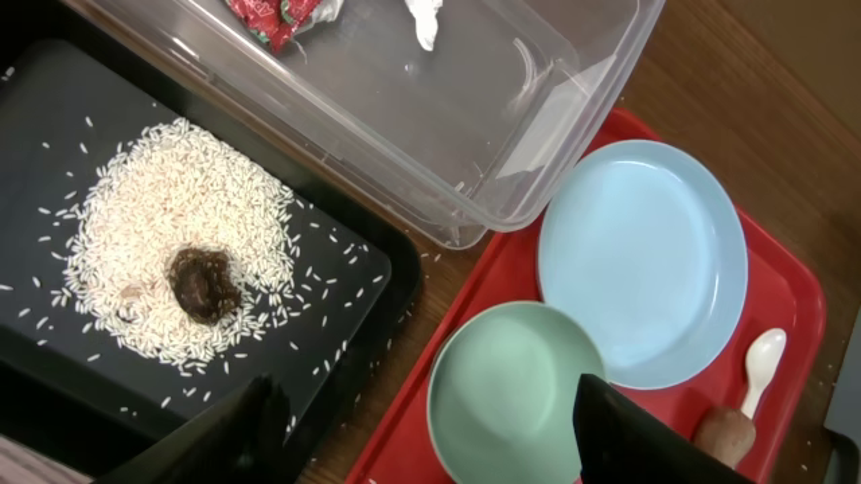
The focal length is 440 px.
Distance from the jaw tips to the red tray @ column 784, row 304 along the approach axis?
Approximately 25.2 centimetres
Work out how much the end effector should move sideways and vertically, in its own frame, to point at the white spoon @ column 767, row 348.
Right 28.3 centimetres and down 16.7 centimetres
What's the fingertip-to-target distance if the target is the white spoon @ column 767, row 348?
Approximately 39.4 centimetres
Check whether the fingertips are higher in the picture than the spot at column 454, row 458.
Yes
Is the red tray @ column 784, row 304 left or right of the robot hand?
Right
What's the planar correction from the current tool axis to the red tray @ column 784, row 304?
Right 31.5 centimetres and down 14.6 centimetres
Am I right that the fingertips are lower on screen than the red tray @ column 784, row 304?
Yes
